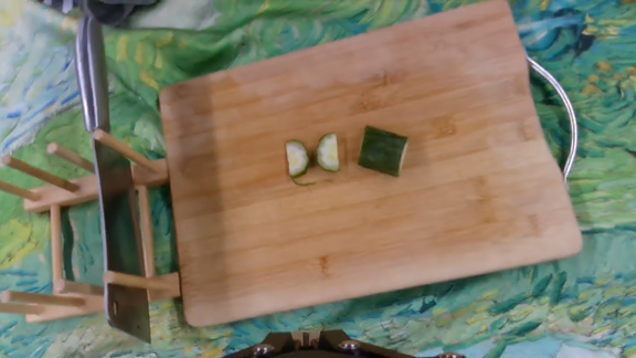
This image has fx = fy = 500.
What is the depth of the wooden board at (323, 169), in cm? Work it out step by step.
Physical size ≈ 33.1 cm
Edges: (174, 198), (540, 127)
Size in the image = √((540 − 174)² + (198 − 127)²) = 373 px
Distance from the camera = focal length × physical size / size in the image = 500 × 33.1 / 373 = 44.4 cm
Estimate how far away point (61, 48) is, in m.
0.550
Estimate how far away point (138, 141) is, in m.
0.509
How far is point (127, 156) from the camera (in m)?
0.439
